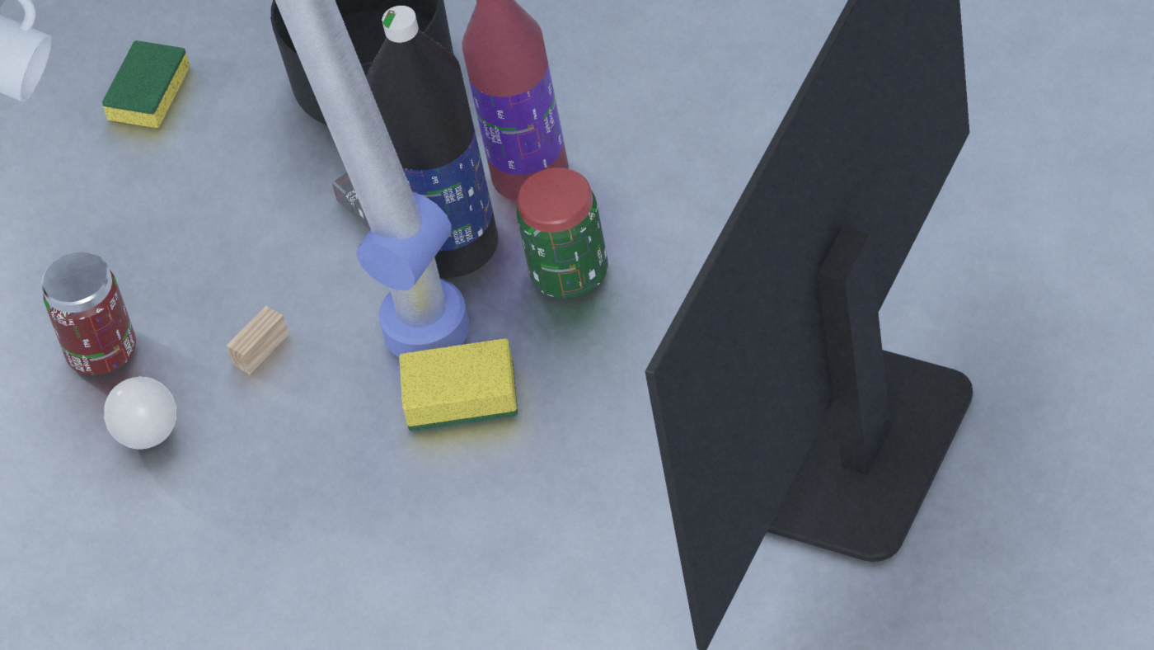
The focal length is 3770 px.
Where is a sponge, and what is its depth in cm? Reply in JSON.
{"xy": [457, 384], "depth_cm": 344.7}
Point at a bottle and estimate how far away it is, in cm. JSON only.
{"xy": [434, 137], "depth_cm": 342.5}
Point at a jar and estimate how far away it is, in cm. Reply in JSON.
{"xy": [88, 313], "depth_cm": 348.5}
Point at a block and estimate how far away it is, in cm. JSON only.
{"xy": [257, 340], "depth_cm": 352.0}
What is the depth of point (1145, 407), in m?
3.373
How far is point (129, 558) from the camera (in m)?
3.415
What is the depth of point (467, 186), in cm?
349.5
